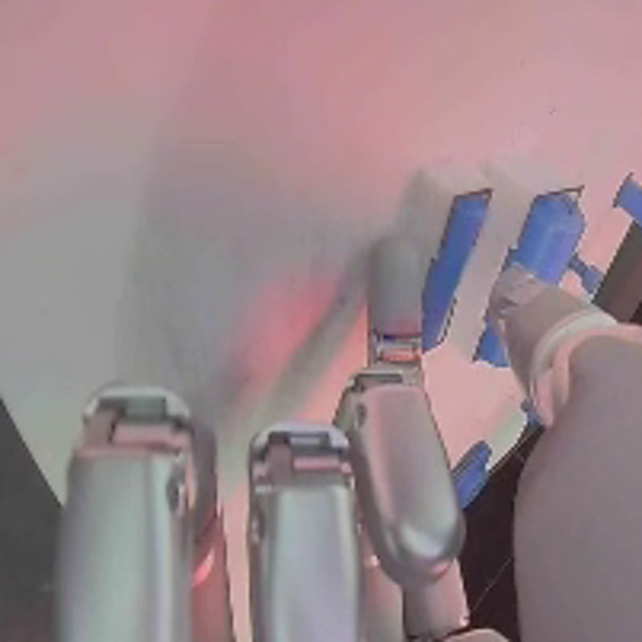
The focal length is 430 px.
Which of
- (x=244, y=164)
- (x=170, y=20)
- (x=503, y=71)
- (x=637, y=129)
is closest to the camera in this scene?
(x=170, y=20)

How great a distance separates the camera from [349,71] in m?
0.090

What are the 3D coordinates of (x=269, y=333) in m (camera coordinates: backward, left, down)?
(-0.119, 0.014, 0.003)

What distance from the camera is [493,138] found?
127mm

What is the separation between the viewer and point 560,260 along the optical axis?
0.137m

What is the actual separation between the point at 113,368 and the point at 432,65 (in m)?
0.093

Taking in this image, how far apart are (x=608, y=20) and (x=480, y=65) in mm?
71

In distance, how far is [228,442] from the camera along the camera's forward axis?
0.132 meters

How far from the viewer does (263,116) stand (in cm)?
8.5

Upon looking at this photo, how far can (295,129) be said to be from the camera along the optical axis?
0.091m

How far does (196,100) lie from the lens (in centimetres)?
7.7

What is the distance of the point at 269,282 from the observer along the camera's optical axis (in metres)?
0.110

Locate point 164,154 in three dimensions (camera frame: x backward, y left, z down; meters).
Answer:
(-0.079, 0.030, -0.024)

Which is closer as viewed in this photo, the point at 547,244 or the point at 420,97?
the point at 420,97

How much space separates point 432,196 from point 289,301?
0.163 ft

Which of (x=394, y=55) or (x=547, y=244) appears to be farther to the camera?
(x=547, y=244)

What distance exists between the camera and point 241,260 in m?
0.102

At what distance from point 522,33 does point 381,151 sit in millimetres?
53

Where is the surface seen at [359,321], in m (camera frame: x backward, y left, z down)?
(-0.139, -0.012, 0.000)

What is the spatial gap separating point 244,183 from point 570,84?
0.397 feet

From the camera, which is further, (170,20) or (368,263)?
(368,263)

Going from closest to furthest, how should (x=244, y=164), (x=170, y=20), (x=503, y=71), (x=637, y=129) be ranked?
(x=170, y=20), (x=244, y=164), (x=503, y=71), (x=637, y=129)

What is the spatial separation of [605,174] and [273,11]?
19.3cm
